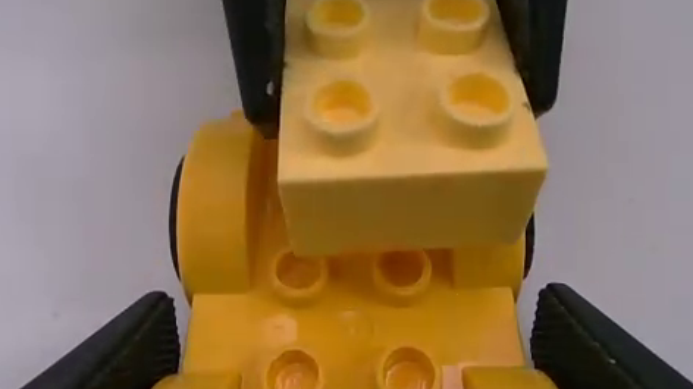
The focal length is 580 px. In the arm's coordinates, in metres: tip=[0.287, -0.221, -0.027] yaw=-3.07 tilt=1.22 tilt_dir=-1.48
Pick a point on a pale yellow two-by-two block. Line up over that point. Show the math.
Pale yellow two-by-two block: pixel (414, 153)
Going straight down, the gripper lands at: (356, 320)
Gap right in the picture ≈ 0.010 m
Gap up in the picture ≈ 0.005 m
Picture right, in the arm's axes = (cos(yaw), sin(yaw)) = (cos(-3.07), sin(-3.07)) = (-0.997, -0.072)
Picture up, in the arm's axes = (-sin(yaw), cos(yaw)) = (0.072, -0.997)
Move = gap right × picture right + gap up × picture up = 0.010 × (-0.997, -0.072) + 0.005 × (0.072, -0.997) = (-0.010, -0.006) m
Goal = tip + move = (0.287, -0.221) + (-0.010, -0.006) = (0.277, -0.227) m
Length of the move = √((-0.010)² + (-0.006)²) = 0.012 m
Lined up before the move (within 0.02 m)? 0.012 < 0.02, so yes
